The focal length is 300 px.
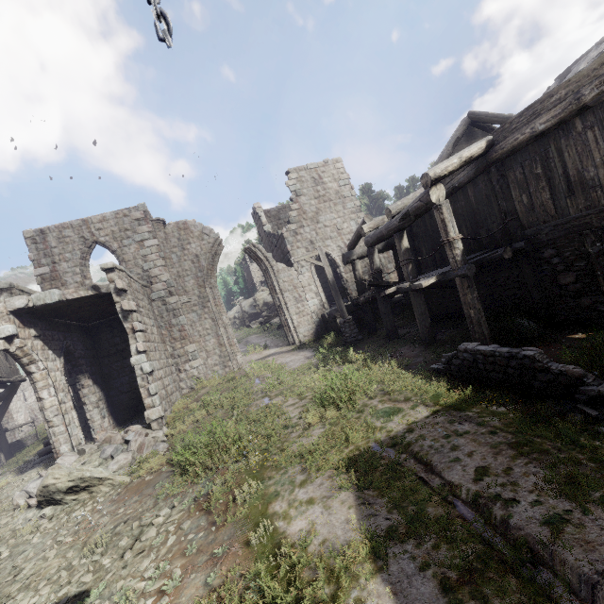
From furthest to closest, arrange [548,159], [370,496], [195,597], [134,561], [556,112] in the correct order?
[548,159] > [556,112] > [134,561] > [370,496] > [195,597]

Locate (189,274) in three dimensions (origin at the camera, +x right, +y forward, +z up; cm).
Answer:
(-650, 1741, 160)

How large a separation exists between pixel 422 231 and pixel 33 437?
34.1m

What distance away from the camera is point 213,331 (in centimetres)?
1725

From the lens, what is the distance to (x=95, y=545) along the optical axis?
5.50 m

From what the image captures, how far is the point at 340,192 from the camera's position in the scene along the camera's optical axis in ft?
67.7

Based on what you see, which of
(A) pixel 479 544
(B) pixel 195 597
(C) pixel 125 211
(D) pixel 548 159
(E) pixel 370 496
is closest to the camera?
(A) pixel 479 544

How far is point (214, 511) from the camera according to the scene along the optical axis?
5.27 m

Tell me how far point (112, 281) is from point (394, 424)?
11.3 m

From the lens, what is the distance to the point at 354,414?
687 cm

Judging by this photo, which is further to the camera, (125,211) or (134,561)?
(125,211)

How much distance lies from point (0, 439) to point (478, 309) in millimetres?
30156

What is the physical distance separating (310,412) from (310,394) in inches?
64.0

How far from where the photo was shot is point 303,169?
798 inches

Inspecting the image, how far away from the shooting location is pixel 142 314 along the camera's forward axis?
44.5 ft

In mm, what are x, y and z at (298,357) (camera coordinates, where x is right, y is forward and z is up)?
(-160, 14594, -2668)

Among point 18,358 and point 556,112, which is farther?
point 18,358

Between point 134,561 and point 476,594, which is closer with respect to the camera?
point 476,594

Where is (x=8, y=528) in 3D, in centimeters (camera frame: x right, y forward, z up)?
(-735, 757, -569)

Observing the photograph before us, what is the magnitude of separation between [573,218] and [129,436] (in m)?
13.7

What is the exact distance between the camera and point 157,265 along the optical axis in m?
16.6

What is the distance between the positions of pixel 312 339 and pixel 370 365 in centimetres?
871

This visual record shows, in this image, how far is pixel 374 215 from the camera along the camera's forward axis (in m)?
56.4
